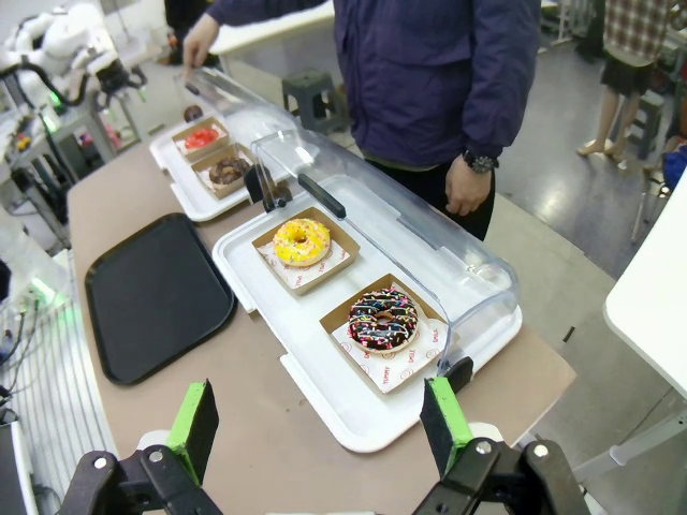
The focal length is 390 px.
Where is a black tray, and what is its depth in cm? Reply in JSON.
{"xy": [158, 294], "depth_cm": 64.3}
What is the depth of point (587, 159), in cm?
207.5
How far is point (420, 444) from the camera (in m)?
0.428
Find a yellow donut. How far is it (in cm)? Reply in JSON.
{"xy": [302, 240], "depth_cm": 64.2}
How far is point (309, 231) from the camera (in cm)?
63.7
